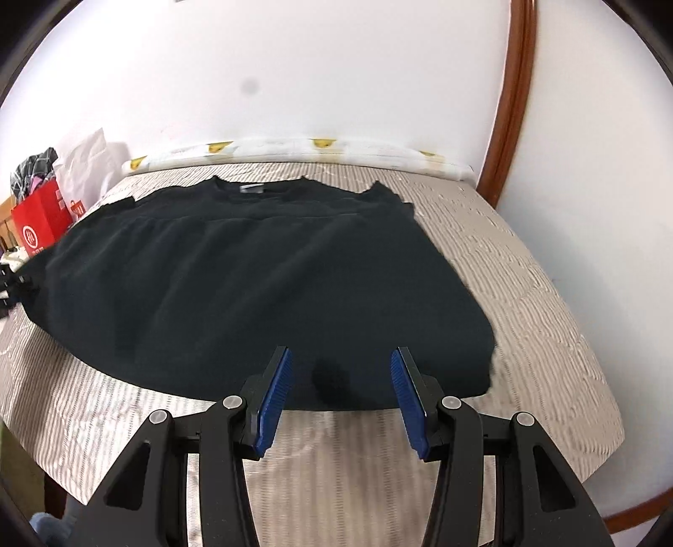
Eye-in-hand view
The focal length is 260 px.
- point (157, 287) camera distance: 210 millimeters
- distance camera to point (520, 406): 174 millimeters
- 3D distance between point (157, 287) and point (545, 249): 667 millimeters
- range to point (527, 106): 403 millimeters
- estimated 3D distance, point (520, 406) to point (312, 257): 243 millimeters
